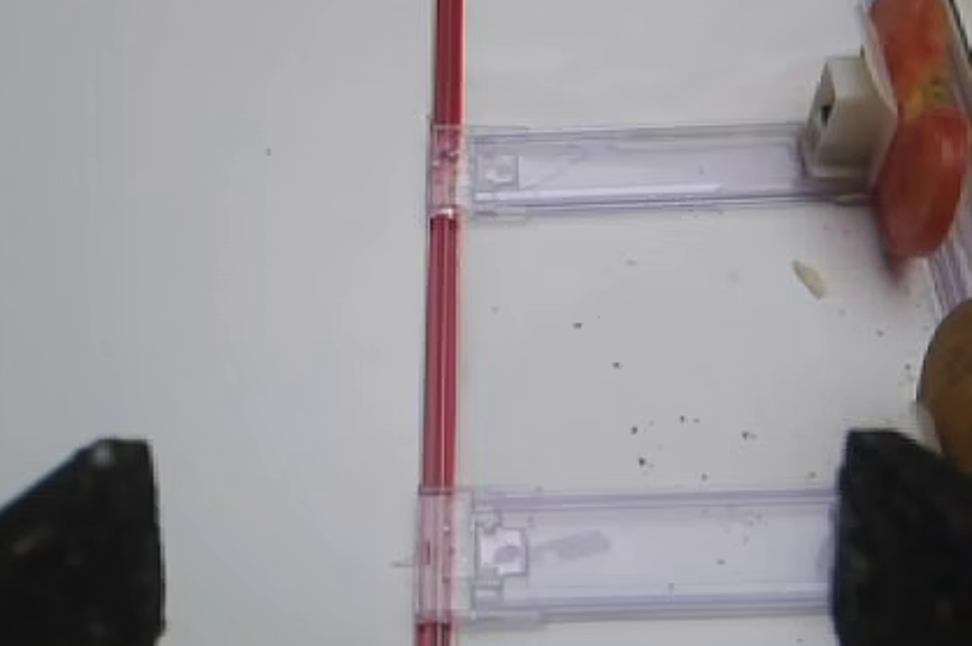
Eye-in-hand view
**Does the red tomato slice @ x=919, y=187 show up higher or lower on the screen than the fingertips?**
higher

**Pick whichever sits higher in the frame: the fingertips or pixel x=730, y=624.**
the fingertips

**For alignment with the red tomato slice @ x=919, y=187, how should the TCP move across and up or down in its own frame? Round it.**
0.13 metres right / 0.04 metres down

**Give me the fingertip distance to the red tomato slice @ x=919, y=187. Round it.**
0.26 metres

